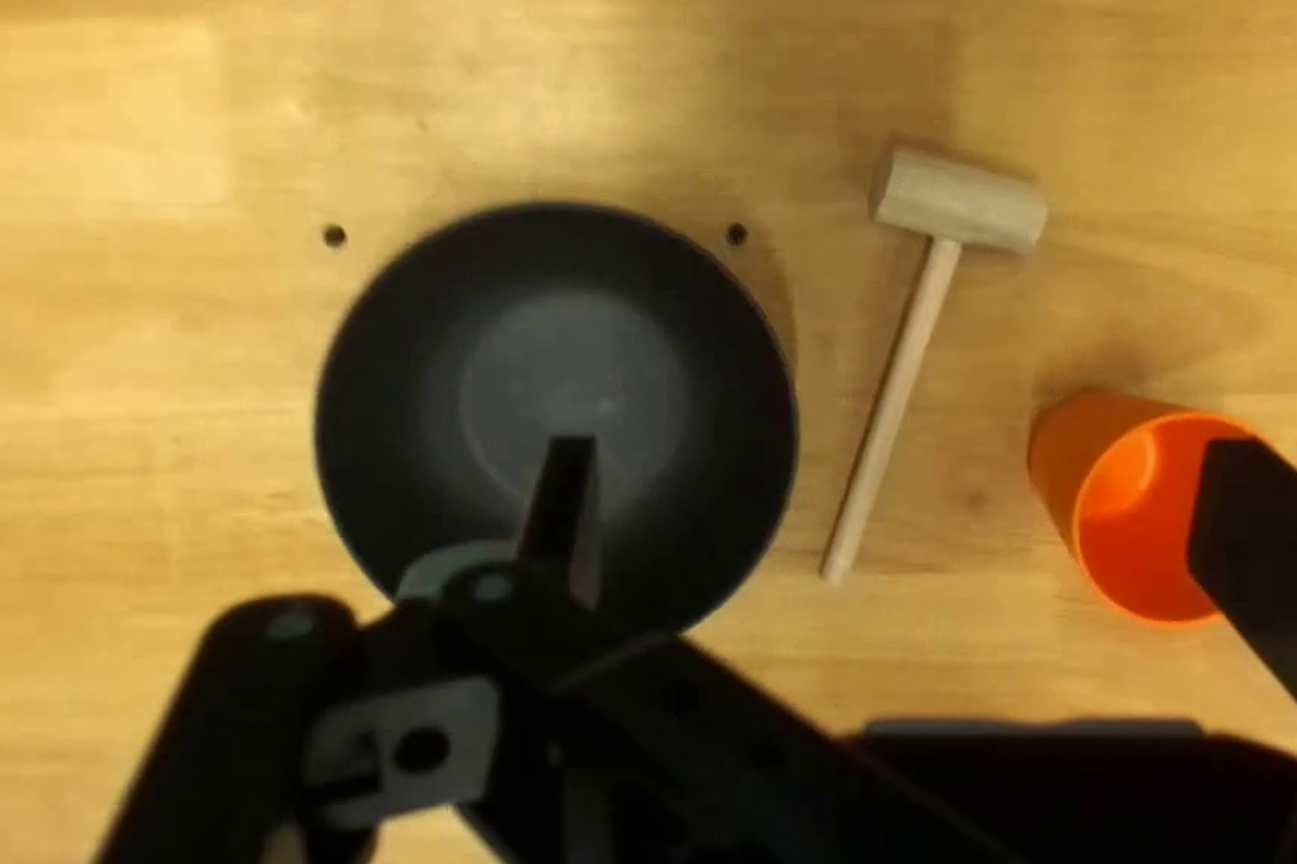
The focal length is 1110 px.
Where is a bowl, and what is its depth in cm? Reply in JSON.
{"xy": [570, 357], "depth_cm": 45.2}
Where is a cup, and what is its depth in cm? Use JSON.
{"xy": [1132, 521], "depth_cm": 45.0}
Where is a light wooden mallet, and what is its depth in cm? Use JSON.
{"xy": [960, 205], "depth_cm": 41.6}
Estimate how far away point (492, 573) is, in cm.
11.6
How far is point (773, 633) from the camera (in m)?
0.477
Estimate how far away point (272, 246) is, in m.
0.443
